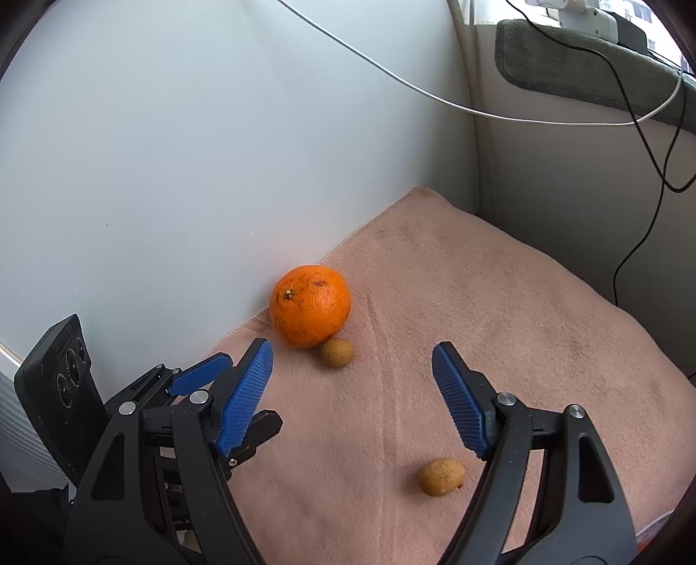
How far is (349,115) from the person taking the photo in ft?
0.693

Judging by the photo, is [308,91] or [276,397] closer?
[308,91]

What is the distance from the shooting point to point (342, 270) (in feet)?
0.889

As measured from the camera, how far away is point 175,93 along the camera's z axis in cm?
12.1

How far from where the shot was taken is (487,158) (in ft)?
1.103

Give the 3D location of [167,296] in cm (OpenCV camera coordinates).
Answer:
(-16.1, 1.9, 19.6)

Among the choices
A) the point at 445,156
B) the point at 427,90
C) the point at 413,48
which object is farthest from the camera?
the point at 445,156

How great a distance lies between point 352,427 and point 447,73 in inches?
15.00

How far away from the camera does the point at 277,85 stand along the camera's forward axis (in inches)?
6.37

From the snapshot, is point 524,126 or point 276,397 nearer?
point 276,397

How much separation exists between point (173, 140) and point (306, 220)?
14.1 centimetres

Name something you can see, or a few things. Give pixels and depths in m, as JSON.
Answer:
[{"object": "pink towel", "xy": [500, 304], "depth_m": 0.193}]

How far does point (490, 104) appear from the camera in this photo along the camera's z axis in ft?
0.859

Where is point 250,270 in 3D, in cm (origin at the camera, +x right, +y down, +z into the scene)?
(-9.3, -0.4, 23.8)

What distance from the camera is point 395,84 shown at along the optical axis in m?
0.217

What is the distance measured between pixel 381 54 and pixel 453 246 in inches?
7.93

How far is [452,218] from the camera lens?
263mm

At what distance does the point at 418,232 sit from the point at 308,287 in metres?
0.130
